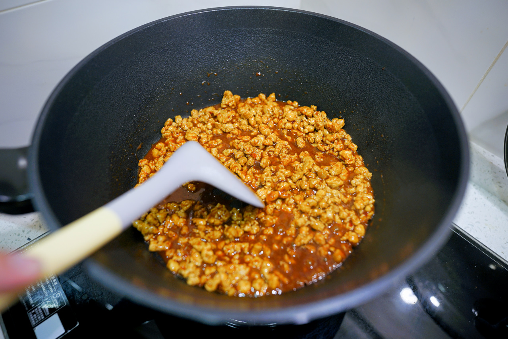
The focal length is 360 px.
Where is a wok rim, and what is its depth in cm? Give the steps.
Pixel: (283, 311)
Edges: (33, 198), (451, 222)
Apparent size = sqrt((451 - 33)**2 + (222 - 198)**2) = 419 px
Actual size ~ 30.5 cm
Distance from the camera = focal length * actual size / apparent size = 360 * 30.5 / 419 = 26.2 cm
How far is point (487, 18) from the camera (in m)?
0.378
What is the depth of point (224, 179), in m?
0.375
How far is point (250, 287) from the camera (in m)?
0.363
